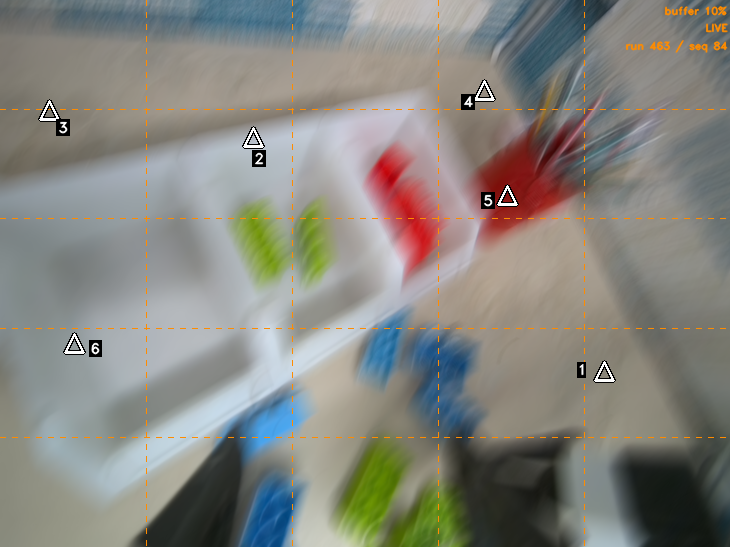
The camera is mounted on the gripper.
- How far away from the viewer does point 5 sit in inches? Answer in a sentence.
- It's roughly 14.1in from the lens.
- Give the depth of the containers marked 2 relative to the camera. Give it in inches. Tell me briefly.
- About 9.2in from the camera.
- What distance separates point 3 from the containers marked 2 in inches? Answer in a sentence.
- I'd say 7.6in.
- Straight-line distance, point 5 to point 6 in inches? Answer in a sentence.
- I get 16.4in.
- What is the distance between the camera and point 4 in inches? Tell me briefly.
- Somewhere near 20.6in.
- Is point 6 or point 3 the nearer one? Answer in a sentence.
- Point 6 is closest.
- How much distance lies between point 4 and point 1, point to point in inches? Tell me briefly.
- Roughly 17.4in.
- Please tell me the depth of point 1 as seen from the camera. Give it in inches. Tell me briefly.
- Close to 17.7in.
